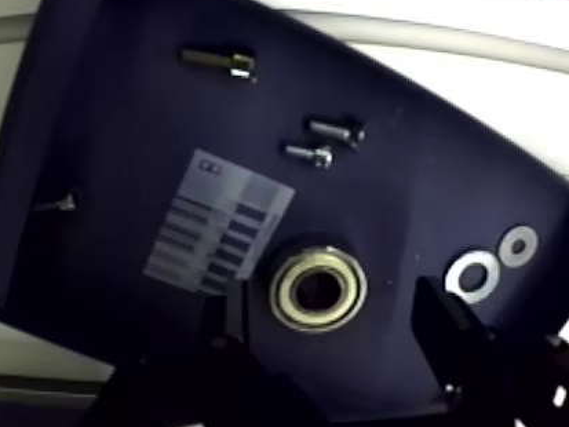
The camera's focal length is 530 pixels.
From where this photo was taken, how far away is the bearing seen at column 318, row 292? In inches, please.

About 7.3 inches

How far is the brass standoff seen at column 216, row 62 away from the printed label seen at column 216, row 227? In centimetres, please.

About 5.7 centimetres

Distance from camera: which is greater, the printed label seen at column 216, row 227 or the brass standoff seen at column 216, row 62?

The printed label

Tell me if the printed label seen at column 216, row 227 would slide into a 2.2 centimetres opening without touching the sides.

No

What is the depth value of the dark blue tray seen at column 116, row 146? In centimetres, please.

About 16.7 centimetres

